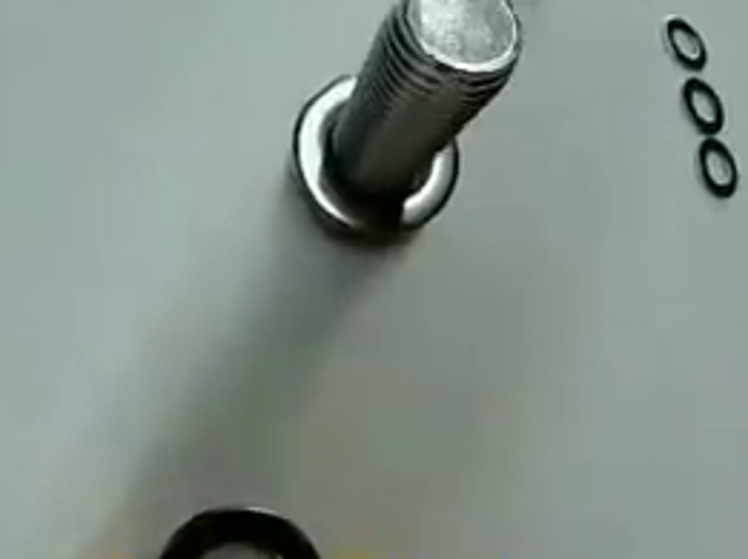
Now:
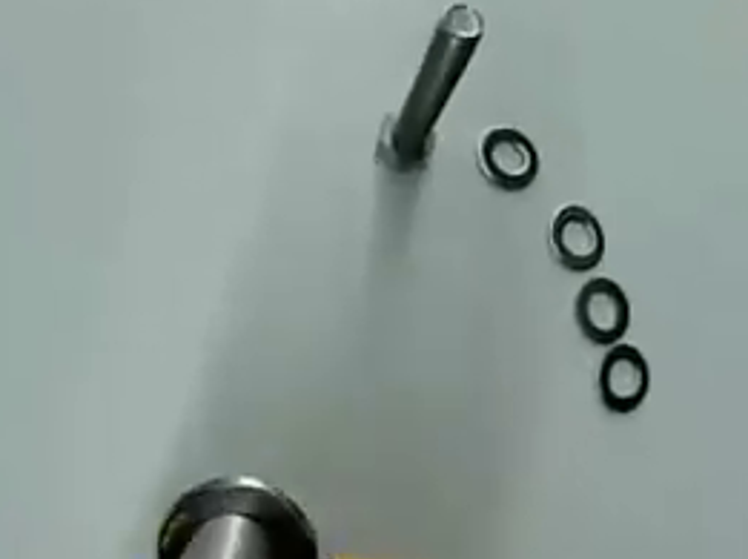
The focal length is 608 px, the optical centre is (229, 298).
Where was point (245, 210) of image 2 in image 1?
out of view
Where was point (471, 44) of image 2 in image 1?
out of view
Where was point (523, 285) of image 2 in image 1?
[638, 59]
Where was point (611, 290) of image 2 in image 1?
[708, 100]
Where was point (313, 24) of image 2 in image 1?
out of view
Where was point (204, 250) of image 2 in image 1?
out of view
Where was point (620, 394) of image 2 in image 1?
[712, 187]
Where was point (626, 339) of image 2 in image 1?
[718, 145]
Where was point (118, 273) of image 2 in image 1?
out of view
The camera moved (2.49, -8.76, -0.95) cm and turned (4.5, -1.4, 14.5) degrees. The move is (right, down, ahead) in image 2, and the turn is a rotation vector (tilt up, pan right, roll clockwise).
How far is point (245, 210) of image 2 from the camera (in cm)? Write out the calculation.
Same point in image 1: out of view, so can't triangulate
Depth ≈ 16.6 cm
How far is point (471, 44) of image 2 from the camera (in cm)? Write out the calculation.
Same point in image 1: out of view, so can't triangulate
Depth ≈ 10.8 cm
